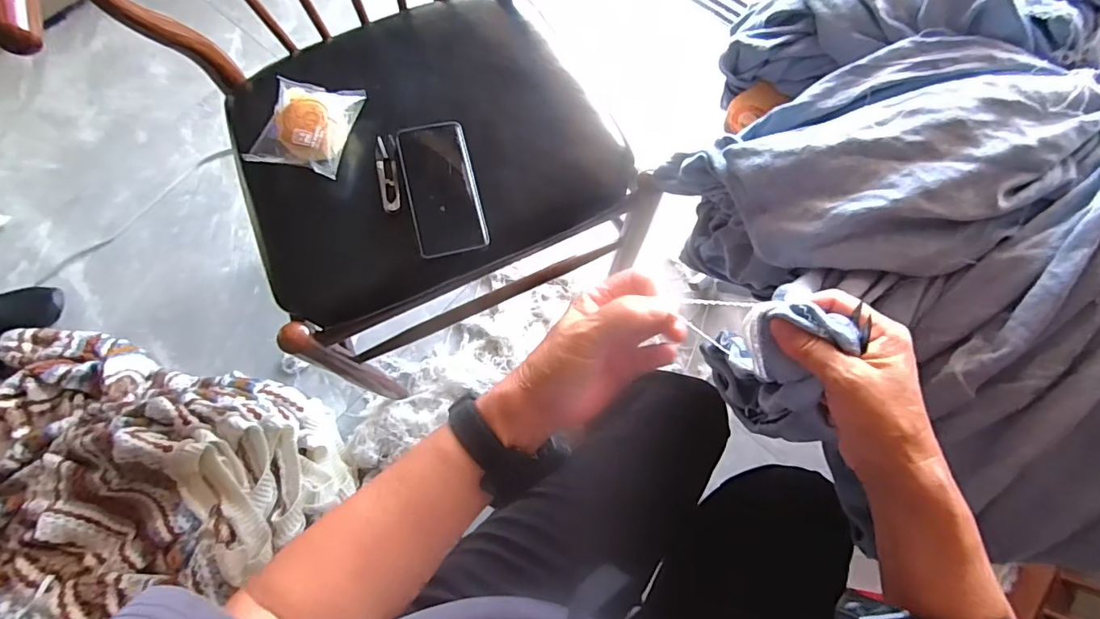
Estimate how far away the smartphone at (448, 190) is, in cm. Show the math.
Opposite edges: (426, 125), (456, 254)
True size across the view ≈ 15.1 cm
Size in pixels = √((456 − 426)² + (254 − 125)²) = 132 px
Focal length ≈ 510 px
Depth = focal length × true size ÷ size in pixels = 510 × 15.1 ÷ 132 = 58.3 cm
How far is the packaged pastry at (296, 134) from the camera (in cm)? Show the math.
Opposite edges: (241, 155), (336, 175)
True size across the view ≈ 11.0 cm
Size in pixels = √((336 − 241)² + (175 − 155)²) = 97 px
Depth = focal length × true size ÷ size in pixels = 510 × 11.0 ÷ 97 = 57.8 cm
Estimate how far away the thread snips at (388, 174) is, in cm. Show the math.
Opposite edges: (380, 135), (393, 213)
True size across the view ≈ 9.1 cm
Size in pixels = √((393 − 380)² + (213 − 135)²) = 79 px
Depth = focal length × true size ÷ size in pixels = 510 × 9.1 ÷ 79 = 58.7 cm
